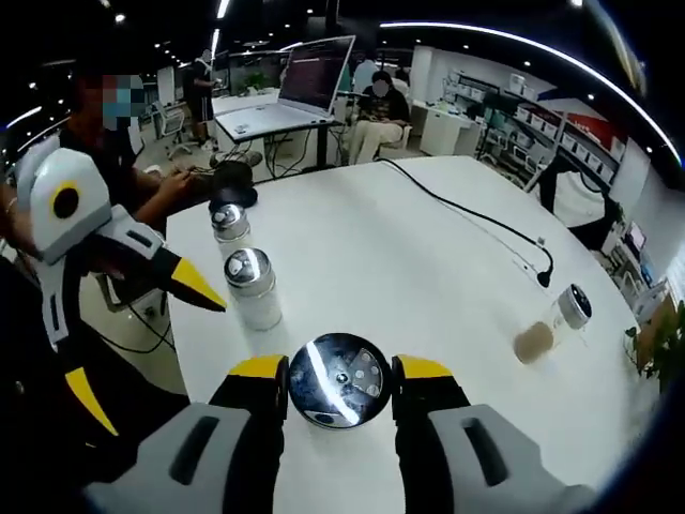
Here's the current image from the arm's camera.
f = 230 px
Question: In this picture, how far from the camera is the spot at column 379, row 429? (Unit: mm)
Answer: ~169 mm

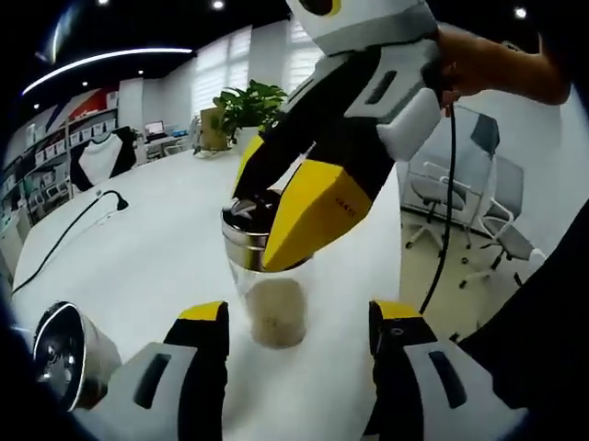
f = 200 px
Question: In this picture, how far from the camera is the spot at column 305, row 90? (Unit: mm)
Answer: ~105 mm

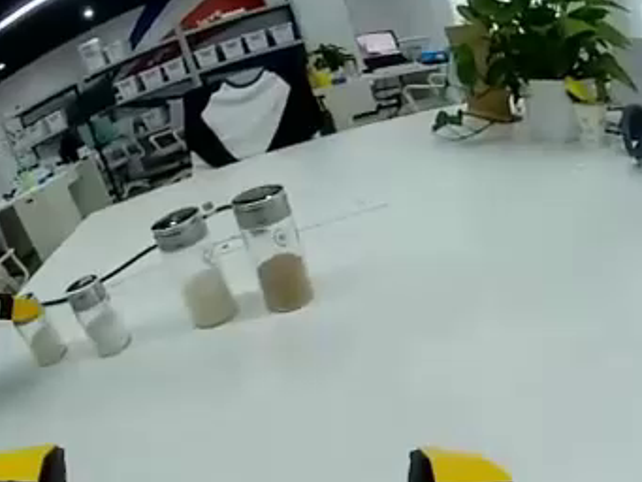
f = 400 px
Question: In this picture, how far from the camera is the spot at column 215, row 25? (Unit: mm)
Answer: ~4471 mm

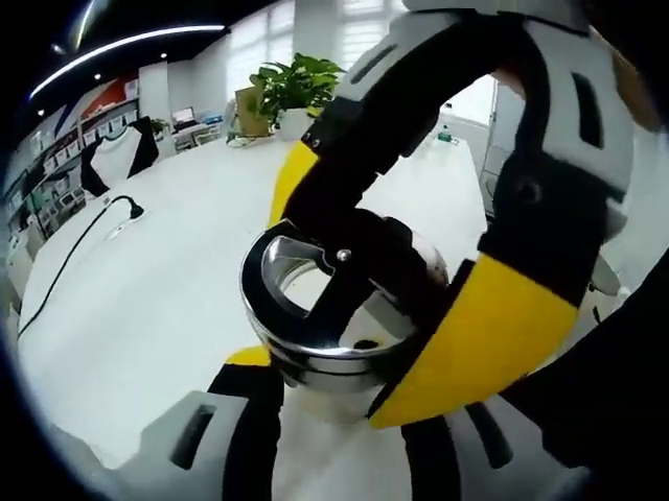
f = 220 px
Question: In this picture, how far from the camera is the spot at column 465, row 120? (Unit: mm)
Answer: ~1471 mm

